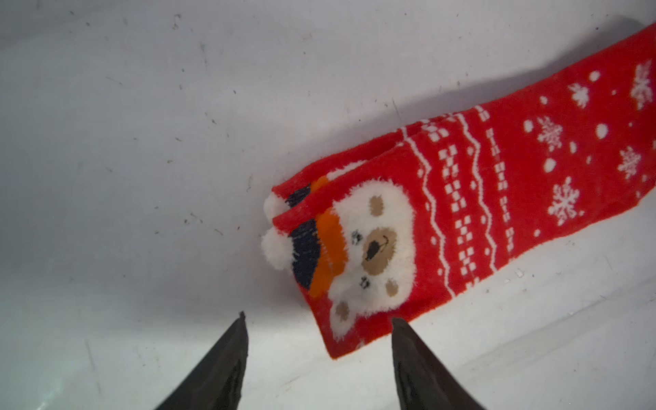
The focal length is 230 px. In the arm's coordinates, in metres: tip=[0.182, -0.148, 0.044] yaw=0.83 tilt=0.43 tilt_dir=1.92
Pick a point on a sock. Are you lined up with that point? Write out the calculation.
Sock: pixel (531, 165)
Going straight down, the gripper lands at: (321, 327)
Gap right in the picture ≈ 0.106 m
Gap up in the picture ≈ 0.065 m
Picture right, in the arm's axes = (cos(yaw), sin(yaw)) = (cos(0.83), sin(0.83)) = (0.675, 0.738)
Picture up, in the arm's axes = (-sin(yaw), cos(yaw)) = (-0.738, 0.675)
Move = gap right * picture right + gap up * picture up = 0.106 * (0.675, 0.738) + 0.065 * (-0.738, 0.675) = (0.024, 0.122) m
Goal = tip + move = (0.182, -0.148) + (0.024, 0.122) = (0.206, -0.026) m
Distance to move = sqrt(0.024^2 + 0.122^2) = 0.124 m
Lined up (within 0.02 m)? 0.124 >= 0.02, so no
